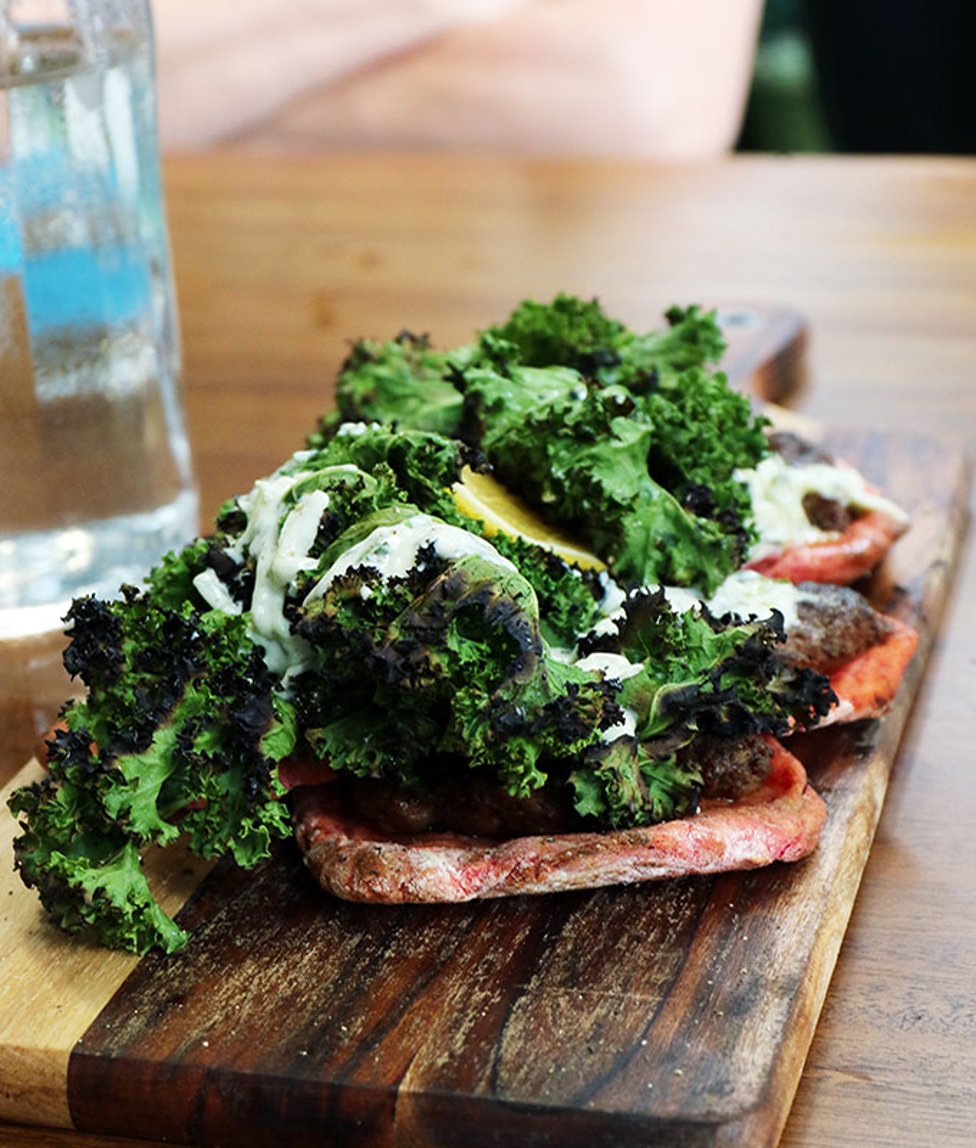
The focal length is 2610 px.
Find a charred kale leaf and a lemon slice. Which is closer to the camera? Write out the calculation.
Charred kale leaf: pixel (151, 765), depth ≈ 62.1 cm
Lemon slice: pixel (514, 518), depth ≈ 71.0 cm
Comparison: 62.1 < 71.0
Closer: charred kale leaf
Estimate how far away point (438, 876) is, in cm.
63.5
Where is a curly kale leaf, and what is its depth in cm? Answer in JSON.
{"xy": [445, 673], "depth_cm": 60.4}
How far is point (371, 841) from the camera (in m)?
0.646
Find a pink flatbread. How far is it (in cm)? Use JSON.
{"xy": [554, 855], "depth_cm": 63.7}
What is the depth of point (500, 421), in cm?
74.4
